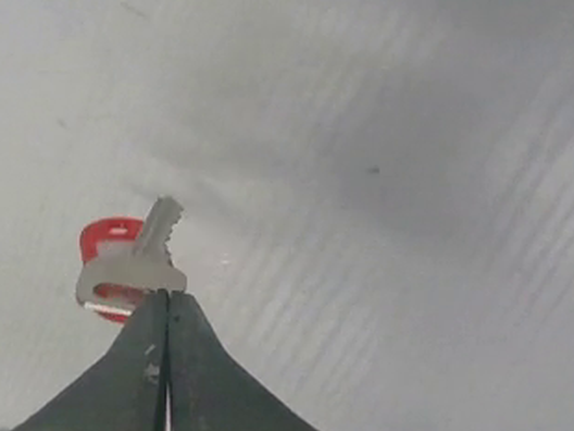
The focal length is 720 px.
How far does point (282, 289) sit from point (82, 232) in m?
0.069

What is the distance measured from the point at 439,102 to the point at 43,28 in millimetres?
123

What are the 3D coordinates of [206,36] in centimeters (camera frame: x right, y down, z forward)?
(-2.4, -5.3, 21.3)

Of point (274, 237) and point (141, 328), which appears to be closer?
point (141, 328)

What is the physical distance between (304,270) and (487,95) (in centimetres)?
7.1

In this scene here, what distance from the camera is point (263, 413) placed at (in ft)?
0.282

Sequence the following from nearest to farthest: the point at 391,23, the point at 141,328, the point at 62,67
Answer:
the point at 141,328, the point at 391,23, the point at 62,67

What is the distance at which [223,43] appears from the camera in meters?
0.212

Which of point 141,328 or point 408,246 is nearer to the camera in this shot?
point 141,328

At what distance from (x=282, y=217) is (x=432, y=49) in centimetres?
6.3

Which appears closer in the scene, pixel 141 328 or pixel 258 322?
pixel 141 328

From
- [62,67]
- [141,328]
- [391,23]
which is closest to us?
[141,328]

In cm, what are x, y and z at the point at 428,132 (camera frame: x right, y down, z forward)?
(3.8, -2.3, 20.7)

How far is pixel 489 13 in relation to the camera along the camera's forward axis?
197 millimetres

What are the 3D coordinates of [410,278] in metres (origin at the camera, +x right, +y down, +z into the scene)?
(0.035, 0.018, 0.217)

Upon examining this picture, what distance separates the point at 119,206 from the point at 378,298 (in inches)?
3.39

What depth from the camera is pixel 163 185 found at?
22.6 cm

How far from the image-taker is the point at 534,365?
8.47 inches

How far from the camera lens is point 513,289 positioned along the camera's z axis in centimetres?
21.2

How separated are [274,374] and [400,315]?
0.146 feet

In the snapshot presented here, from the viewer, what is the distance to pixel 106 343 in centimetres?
24.3

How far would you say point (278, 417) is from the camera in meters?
0.085

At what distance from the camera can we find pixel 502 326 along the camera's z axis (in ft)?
0.704
